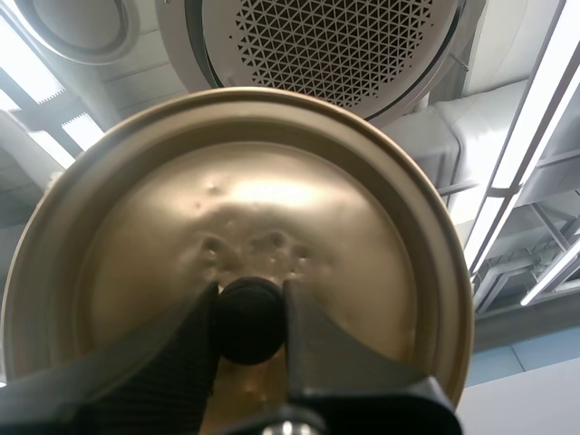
What's the range from the camera to pixel 546,269? Measure in m. Digits only. Answer: 3.0
what is the distance from camera to pixel 394,130 minus the distance to pixel 244,76
Measure in m. Digits only. Answer: 0.8
How far away does pixel 555,40 sit from the point where this was shot? Measure in m. Digits only. Answer: 1.1
Do you think pixel 551,88 or pixel 564,329 is closer to the camera? Answer: pixel 551,88
For this image, determine the depth of pixel 391,120. Measure in m. Digits only. Answer: 1.2
